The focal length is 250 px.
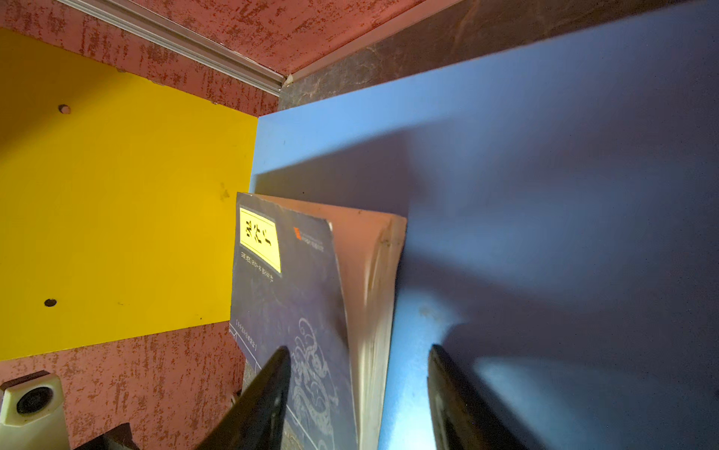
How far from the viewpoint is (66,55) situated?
17.0 centimetres

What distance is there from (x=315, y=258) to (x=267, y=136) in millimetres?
165

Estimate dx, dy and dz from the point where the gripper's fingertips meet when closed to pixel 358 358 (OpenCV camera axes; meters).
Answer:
(0.002, 0.002, 0.006)

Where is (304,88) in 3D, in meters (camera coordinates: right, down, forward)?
(-0.096, -0.232, 0.481)

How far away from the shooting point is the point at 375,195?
128 mm

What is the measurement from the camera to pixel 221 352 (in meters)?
0.615

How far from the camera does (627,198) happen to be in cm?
6.3

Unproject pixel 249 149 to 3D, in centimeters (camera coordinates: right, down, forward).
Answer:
(-10.8, -6.5, 25.8)

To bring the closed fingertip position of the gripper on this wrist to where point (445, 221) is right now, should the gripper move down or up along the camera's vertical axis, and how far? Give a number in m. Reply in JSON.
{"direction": "up", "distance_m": 0.050}

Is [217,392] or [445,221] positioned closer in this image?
[445,221]

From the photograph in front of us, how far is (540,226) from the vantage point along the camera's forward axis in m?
0.076

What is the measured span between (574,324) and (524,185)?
3.9 centimetres

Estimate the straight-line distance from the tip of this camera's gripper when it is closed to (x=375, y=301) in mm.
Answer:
23

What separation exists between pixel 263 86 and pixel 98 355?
1.951 feet

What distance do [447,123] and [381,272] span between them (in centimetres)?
6.2

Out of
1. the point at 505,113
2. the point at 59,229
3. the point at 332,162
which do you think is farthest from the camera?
the point at 59,229

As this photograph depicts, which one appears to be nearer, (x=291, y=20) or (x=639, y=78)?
(x=639, y=78)

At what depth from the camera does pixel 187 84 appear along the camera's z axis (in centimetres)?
50.1

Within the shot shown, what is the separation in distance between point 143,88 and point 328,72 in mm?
291

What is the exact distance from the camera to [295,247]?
128mm

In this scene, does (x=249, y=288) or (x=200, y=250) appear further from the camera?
(x=200, y=250)

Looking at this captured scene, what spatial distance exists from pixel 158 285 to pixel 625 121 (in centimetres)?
30.3

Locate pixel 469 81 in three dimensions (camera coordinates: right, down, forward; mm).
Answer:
(44, -49, 96)

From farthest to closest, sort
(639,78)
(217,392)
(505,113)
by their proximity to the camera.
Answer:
(217,392)
(505,113)
(639,78)

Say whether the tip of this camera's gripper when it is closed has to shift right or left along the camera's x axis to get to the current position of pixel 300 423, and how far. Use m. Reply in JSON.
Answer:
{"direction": "left", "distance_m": 0.028}

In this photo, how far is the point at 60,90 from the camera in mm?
171

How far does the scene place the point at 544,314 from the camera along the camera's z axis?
0.074 metres
